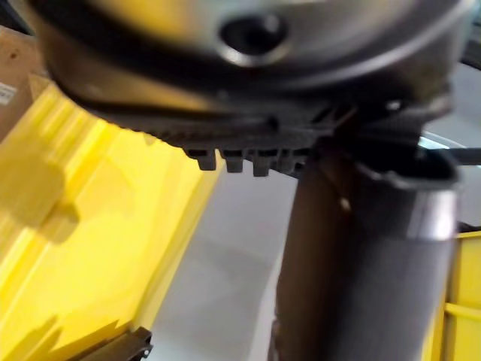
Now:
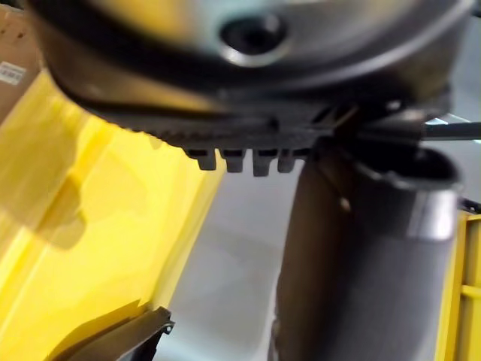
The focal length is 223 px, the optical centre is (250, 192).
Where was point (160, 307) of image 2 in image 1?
[140, 328]
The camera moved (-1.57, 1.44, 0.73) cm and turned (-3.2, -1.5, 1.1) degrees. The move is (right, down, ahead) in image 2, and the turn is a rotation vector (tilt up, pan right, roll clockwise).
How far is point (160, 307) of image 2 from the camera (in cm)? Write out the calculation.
Match in image 1: (140, 328)
Lens distortion: small
With the camera's turn undone = (140, 328) rotated by (3.2, 1.5, -1.1) degrees = (153, 312)
Parallax in x = 153 - 160 = -7 px, too small to triangulate
Estimated depth ~ 35.1 cm
